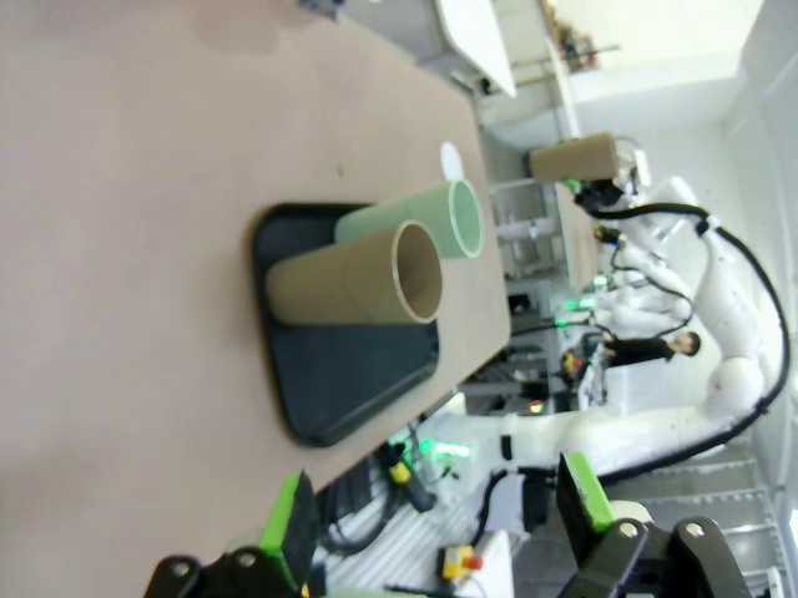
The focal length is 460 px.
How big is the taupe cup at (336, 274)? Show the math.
True size ≈ 16.8 cm
Edge pixels: (265, 277), (440, 271)
Size in the image = √((440 − 265)² + (277 − 271)²) = 175 px
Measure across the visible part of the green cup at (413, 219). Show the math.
True size ≈ 16.9 cm
Edge pixels: (339, 219), (483, 219)
Size in the image = 483 − 339 = 144 px
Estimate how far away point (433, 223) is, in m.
0.460
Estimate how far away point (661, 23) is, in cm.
289.6
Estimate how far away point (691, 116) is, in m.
3.558
